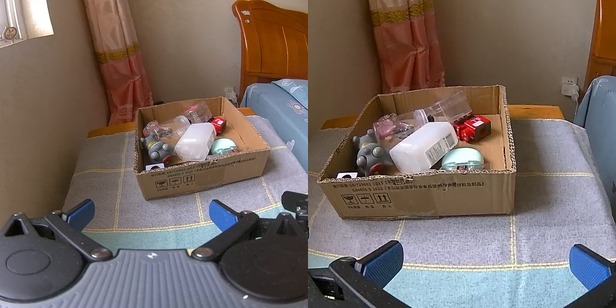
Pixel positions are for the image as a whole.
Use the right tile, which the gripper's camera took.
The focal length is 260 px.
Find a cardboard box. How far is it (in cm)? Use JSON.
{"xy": [427, 197], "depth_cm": 30.7}
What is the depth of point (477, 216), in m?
0.341
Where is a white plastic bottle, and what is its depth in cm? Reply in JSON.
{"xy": [423, 148], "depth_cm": 34.0}
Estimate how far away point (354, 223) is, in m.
0.332
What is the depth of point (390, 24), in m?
0.730
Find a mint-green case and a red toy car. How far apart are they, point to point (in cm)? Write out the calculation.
Mint-green case: at (462, 158), depth ~ 36.1 cm
Red toy car: at (473, 128), depth ~ 41.2 cm
Offset in the image plane ~ 5.7 cm
Depth offset = 41.2 - 36.1 = 5.1 cm
Total distance = sqrt(offset in the image plane**2 + depth offset**2) = sqrt(5.7**2 + 5.1**2) = 7.6 cm
